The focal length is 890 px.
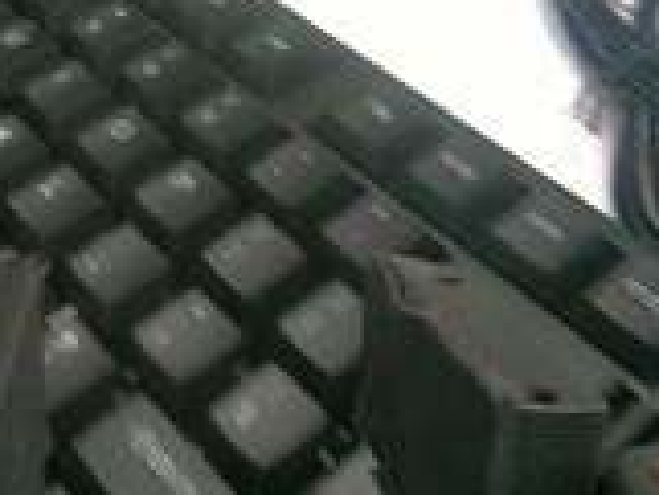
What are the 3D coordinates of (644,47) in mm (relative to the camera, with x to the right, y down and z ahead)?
(66, -44, 216)

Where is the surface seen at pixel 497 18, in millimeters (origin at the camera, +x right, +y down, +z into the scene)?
(40, -57, 239)

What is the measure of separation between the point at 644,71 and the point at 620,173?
0.077 feet

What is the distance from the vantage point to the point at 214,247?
153 millimetres

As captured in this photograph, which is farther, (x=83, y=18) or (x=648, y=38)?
(x=648, y=38)

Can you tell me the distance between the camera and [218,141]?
0.169m

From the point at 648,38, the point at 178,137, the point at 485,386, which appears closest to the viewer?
the point at 485,386

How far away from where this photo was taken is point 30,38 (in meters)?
0.184

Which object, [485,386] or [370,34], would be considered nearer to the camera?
[485,386]

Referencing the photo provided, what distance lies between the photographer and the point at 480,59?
22.7cm

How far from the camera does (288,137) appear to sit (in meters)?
0.174

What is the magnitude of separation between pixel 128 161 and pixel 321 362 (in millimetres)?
54

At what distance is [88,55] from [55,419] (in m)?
0.086

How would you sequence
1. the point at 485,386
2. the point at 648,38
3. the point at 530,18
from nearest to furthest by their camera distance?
the point at 485,386 → the point at 648,38 → the point at 530,18

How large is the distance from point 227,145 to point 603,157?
87 millimetres

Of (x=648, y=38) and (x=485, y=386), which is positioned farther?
(x=648, y=38)

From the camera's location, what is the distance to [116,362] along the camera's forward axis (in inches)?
5.60

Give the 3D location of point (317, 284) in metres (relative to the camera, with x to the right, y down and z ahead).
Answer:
(-0.003, 0.006, 0.153)

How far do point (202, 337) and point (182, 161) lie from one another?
3.9cm

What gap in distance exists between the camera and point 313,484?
13.0 cm

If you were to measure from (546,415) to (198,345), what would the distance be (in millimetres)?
76

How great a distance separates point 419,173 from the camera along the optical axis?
0.551 ft

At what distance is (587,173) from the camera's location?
0.679 ft
